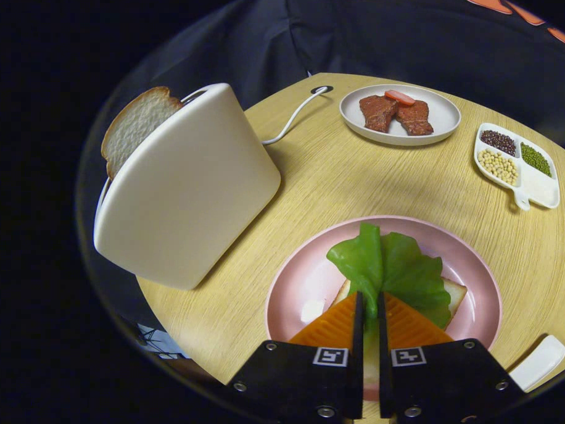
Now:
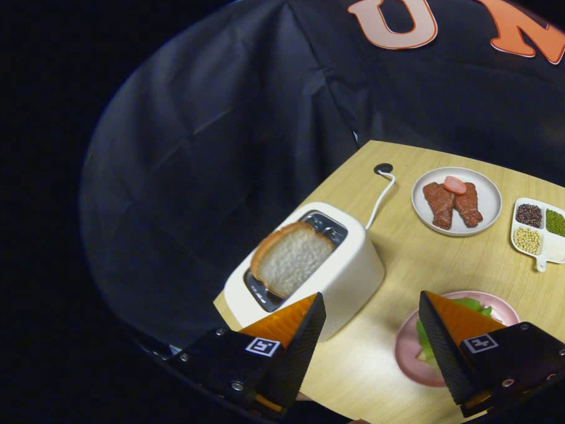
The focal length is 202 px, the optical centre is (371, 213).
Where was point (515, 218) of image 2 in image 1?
[480, 139]
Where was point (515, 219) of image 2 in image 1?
[480, 140]
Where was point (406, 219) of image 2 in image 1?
[331, 128]
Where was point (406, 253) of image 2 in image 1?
[320, 163]
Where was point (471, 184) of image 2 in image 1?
[423, 102]
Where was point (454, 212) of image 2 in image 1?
[394, 121]
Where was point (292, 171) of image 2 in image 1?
hidden
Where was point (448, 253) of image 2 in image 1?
[380, 165]
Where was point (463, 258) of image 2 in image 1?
[401, 174]
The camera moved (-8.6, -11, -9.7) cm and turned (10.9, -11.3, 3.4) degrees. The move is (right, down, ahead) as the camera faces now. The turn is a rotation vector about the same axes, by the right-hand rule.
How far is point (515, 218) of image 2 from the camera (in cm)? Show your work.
Same point in image 1: (480, 139)
Lens distortion: too large to triangulate
Depth by eye ≈ 35.0 cm
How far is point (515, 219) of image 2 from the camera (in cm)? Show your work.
Same point in image 1: (480, 140)
Lens distortion: too large to triangulate
Depth by eye ≈ 34.7 cm
